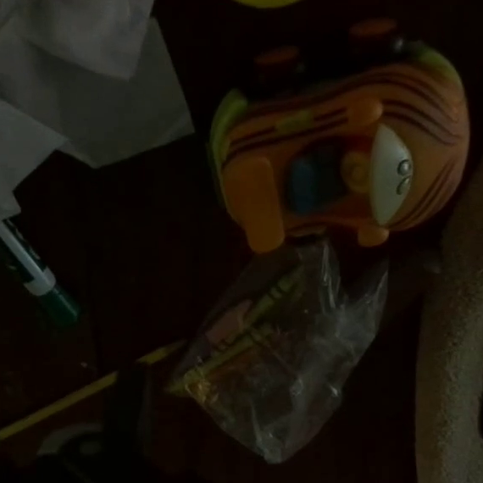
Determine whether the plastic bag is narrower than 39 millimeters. No.
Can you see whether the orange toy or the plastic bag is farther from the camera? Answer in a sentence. I'd go with the plastic bag.
